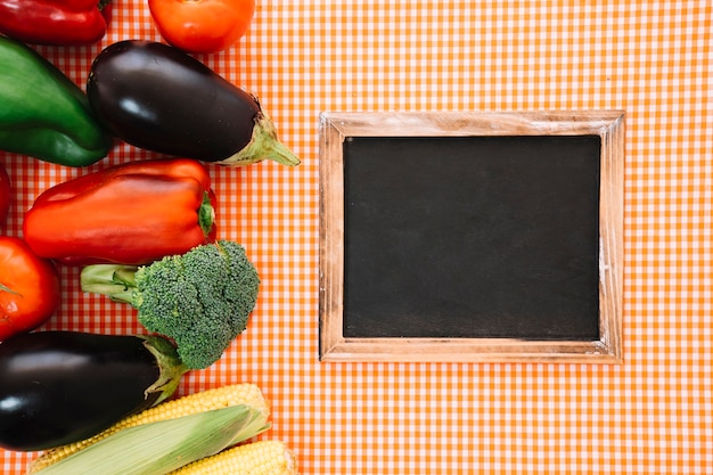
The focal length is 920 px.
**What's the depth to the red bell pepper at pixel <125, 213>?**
70.4 cm

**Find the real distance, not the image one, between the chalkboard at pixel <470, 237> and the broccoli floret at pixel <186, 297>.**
24.2 cm

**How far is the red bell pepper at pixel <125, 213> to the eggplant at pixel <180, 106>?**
9.2 cm

